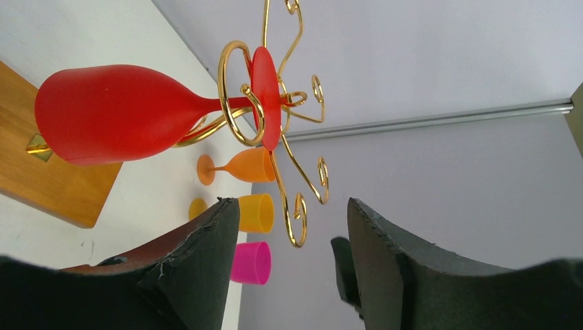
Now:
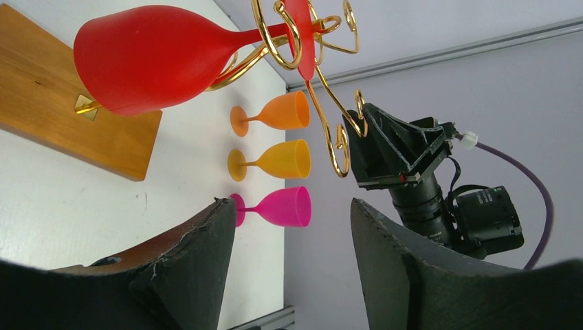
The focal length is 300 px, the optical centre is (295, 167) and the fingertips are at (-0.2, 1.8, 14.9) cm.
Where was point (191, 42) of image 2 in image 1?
[161, 103]
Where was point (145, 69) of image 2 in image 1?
[109, 125]
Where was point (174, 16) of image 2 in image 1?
[146, 79]
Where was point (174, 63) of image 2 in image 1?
[140, 122]
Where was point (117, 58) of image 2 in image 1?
[81, 112]
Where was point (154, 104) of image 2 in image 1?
[115, 157]
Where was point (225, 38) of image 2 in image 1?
[195, 102]
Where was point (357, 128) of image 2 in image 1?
[318, 195]
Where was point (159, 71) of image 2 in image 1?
[123, 129]
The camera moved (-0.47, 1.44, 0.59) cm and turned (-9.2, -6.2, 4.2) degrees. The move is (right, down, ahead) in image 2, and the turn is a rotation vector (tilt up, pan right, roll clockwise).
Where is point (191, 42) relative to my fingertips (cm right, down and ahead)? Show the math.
Same point in image 1: (161, 103)
Lens distortion: small, but there's too little parallax to triangulate reliably
Estimated depth ≈ 21.7 cm
Right of the camera ≈ -7.6 cm
Down from the camera ≈ -9.2 cm
Offset = (right, down, depth) - fingertips = (-7.6, -9.2, 21.7) - (-0.2, 1.8, 14.9) = (-7.4, -11.0, 6.8) cm
Between the fingers? no
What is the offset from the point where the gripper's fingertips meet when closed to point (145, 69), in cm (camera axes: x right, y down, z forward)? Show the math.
Same point in image 1: (109, 125)
Lens distortion: small
With the camera's turn undone = (109, 125) rotated by (9.2, 6.2, -4.2) degrees = (142, 91)
Parallax in y = 91 - 69 = 22 px
Pixels from centre = 91 - 167 = -76 px
Depth = (focal length · move down - pixels from centre · move ahead) / parallax = (300 · 1.44 - (-76) · 0.59) / 22 = (432 - (-44.84)) / 22 = 476.84 / 22 = 21.7 cm
Right of the camera ≈ -11.0 cm
Down from the camera ≈ -7.2 cm
Offset = (right, down, depth) - fingertips = (-11.0, -7.2, 21.7) - (-0.2, 1.8, 14.9) = (-10.8, -9.0, 6.8) cm
Between the fingers? no
